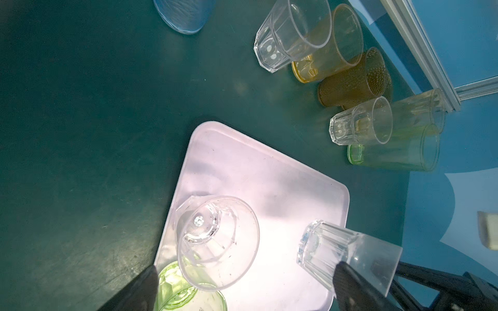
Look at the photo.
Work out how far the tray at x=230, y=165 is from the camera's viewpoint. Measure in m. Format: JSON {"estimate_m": 0.262}
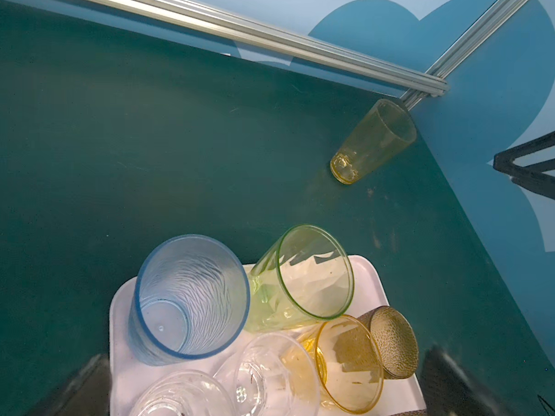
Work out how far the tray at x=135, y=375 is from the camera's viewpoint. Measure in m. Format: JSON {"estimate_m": 0.289}
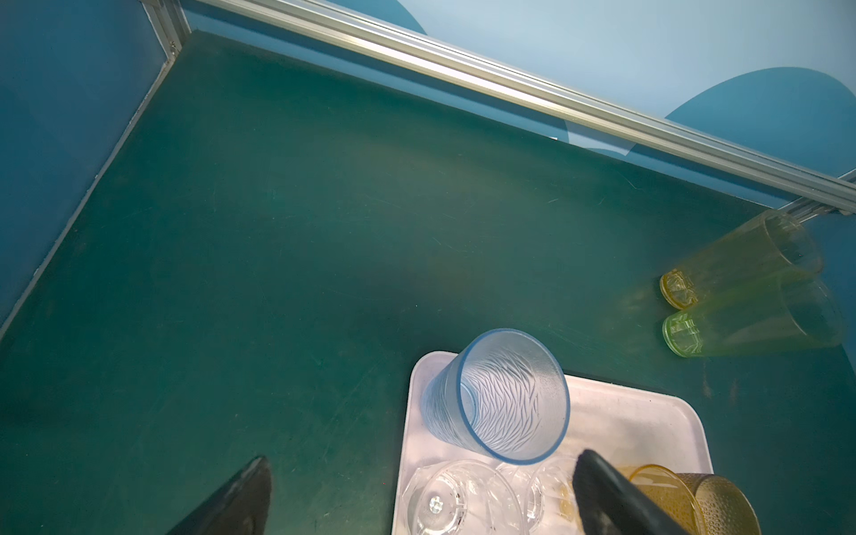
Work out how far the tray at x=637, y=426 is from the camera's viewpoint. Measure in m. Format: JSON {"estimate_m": 0.369}
